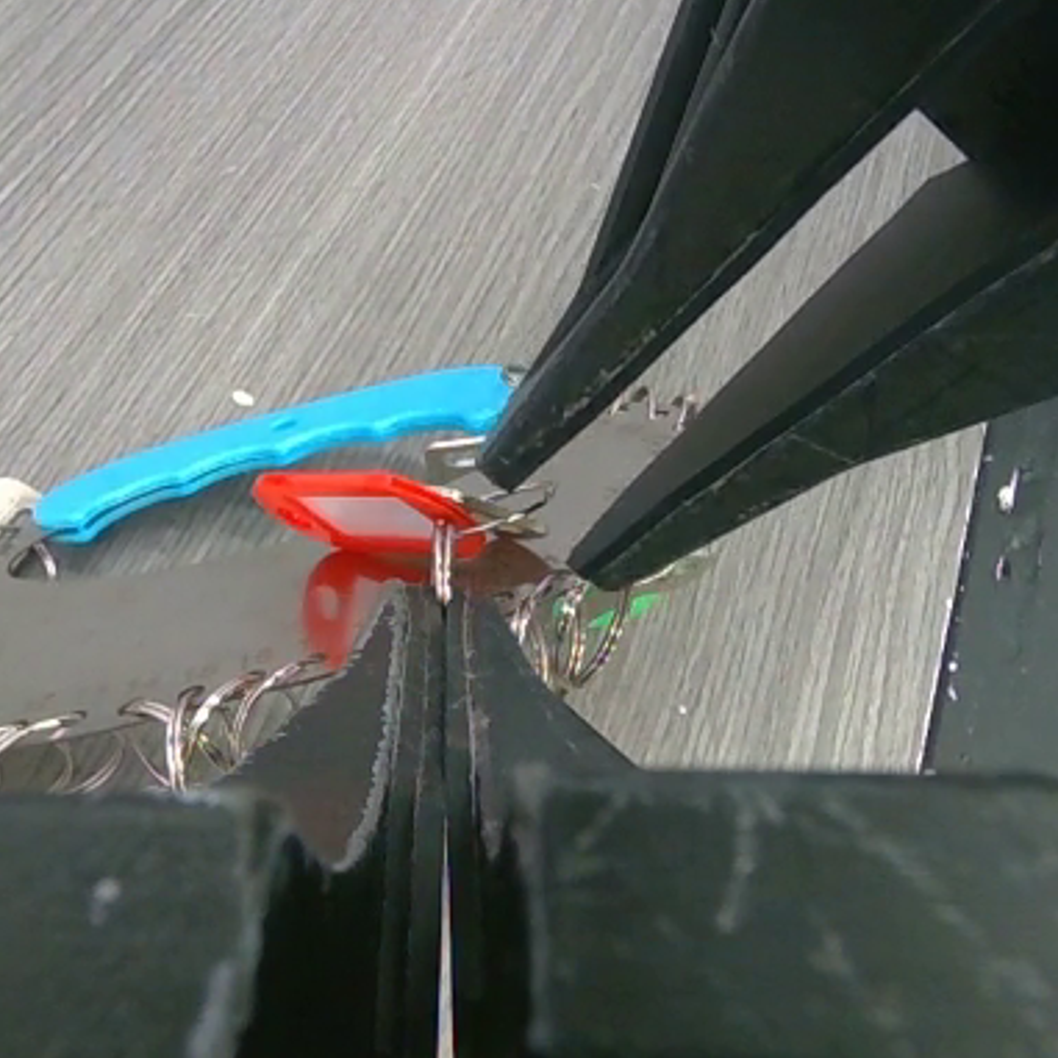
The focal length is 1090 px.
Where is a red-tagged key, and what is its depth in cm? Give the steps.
Location: (348, 509)
Edge pixels: (365, 473), (365, 551)
Apparent size = 551 - 473 = 78 px
Actual size ≈ 1.2 cm
Depth = focal length · actual size / apparent size = 1090 · 1.2 / 78 = 16.8 cm
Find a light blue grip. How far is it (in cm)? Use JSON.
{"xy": [454, 398], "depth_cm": 26.6}
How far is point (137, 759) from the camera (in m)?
0.173
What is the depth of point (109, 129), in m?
0.323
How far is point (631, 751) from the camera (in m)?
0.249
